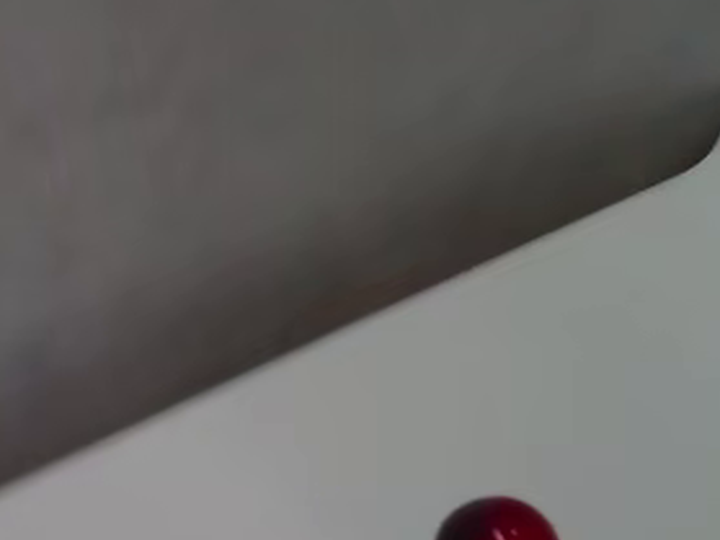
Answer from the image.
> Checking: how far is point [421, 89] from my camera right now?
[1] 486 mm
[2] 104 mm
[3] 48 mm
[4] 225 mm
1
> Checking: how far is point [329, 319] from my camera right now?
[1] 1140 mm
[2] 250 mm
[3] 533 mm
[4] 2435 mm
3
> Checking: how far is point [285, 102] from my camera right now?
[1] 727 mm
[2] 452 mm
2
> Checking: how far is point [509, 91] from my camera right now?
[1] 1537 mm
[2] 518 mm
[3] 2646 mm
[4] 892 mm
2
